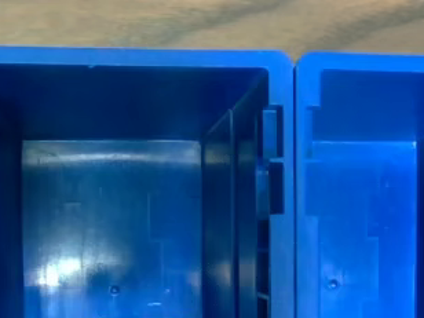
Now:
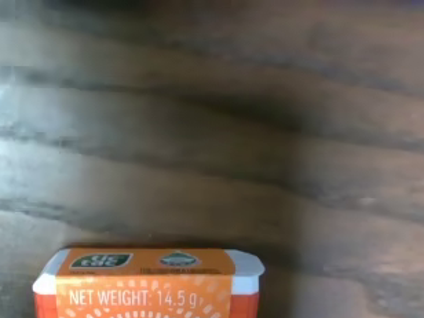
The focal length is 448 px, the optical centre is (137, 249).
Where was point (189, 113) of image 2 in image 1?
out of view
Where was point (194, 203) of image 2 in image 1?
out of view
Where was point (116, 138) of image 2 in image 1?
out of view
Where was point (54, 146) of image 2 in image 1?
out of view
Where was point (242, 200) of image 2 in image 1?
out of view
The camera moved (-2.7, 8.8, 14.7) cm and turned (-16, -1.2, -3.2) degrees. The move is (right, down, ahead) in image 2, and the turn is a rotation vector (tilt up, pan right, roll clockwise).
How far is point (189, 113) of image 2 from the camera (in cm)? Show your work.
Same point in image 1: out of view, so can't triangulate
Depth by eye ~ 8.4 cm
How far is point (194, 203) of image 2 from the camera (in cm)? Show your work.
Same point in image 1: out of view, so can't triangulate
Depth by eye ~ 8.9 cm
